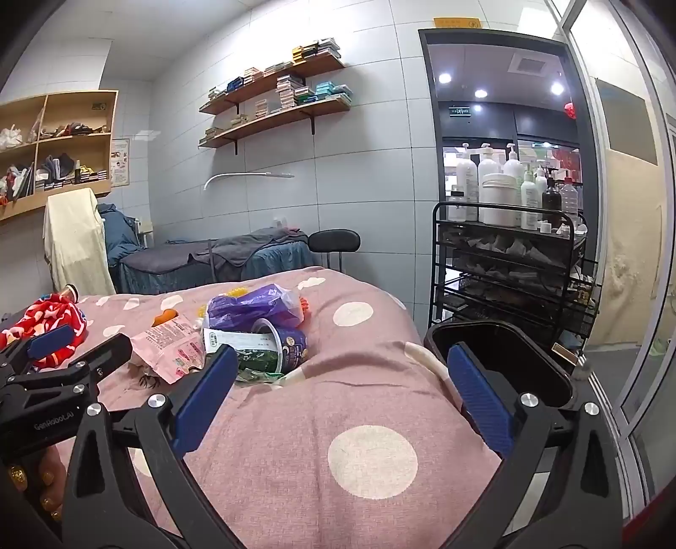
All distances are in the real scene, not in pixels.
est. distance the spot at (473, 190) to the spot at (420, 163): 0.581 metres
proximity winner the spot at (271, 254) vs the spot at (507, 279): the spot at (507, 279)
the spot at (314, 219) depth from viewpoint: 1.624 metres
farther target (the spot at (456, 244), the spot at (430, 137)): the spot at (430, 137)
